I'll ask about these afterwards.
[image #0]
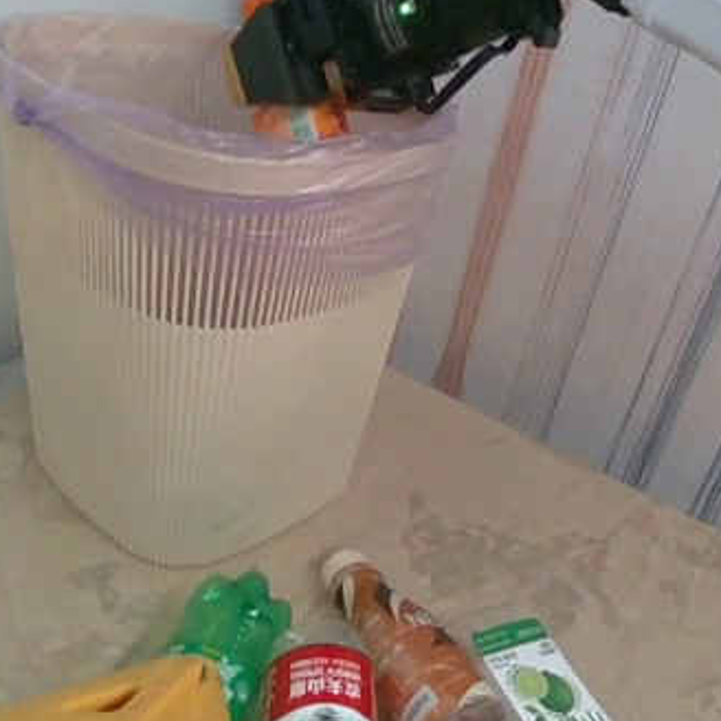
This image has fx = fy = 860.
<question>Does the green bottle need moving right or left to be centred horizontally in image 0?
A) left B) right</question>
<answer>B)</answer>
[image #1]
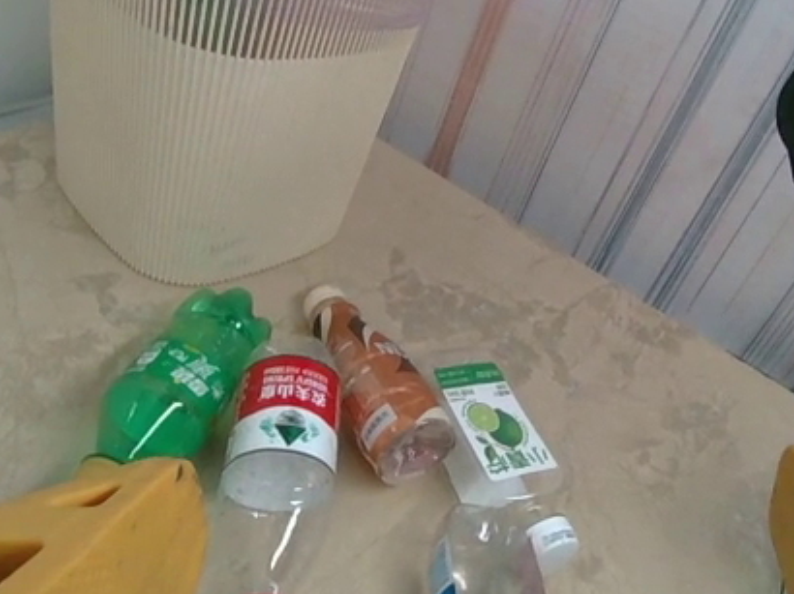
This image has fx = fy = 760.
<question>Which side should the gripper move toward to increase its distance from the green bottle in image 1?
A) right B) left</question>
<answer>A)</answer>
